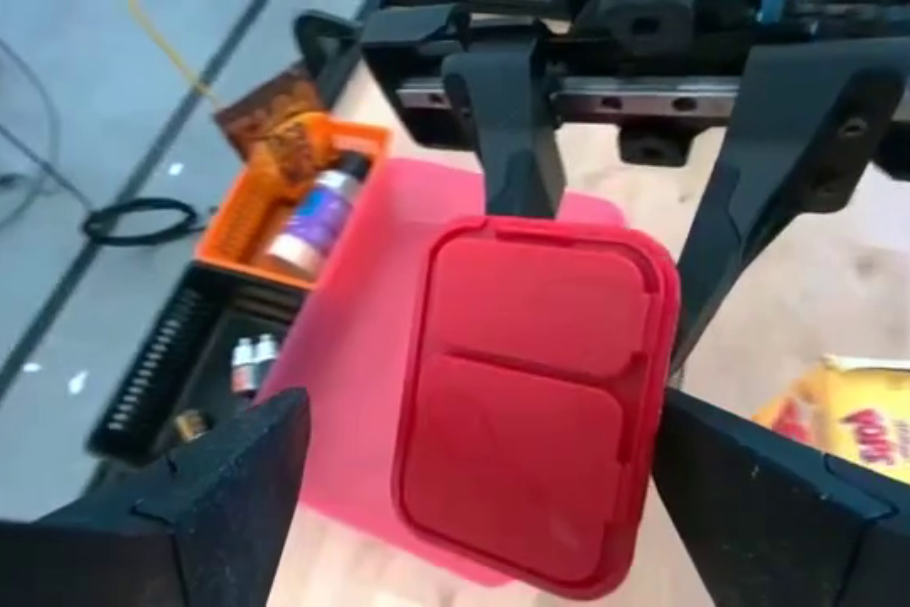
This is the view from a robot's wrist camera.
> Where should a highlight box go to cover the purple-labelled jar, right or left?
left
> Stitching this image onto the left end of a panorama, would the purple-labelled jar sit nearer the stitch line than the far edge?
no
